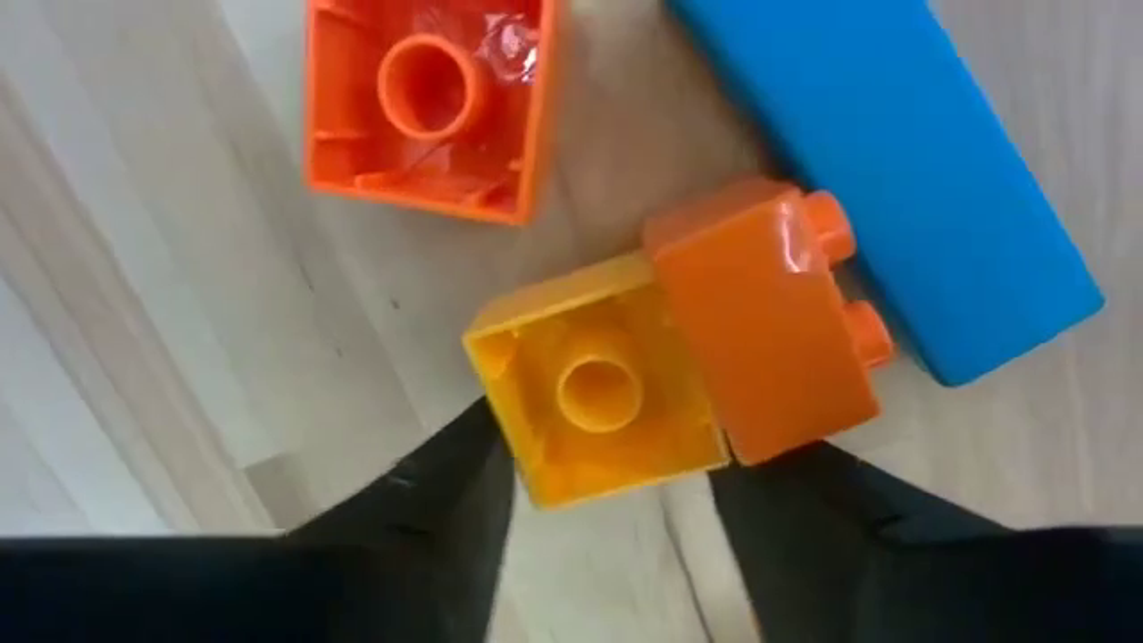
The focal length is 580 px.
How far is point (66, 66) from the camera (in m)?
0.101
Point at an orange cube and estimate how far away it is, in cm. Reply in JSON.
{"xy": [788, 345], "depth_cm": 6.8}
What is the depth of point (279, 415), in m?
0.118
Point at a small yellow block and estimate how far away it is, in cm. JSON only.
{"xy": [574, 342], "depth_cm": 8.1}
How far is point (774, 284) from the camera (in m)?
0.067
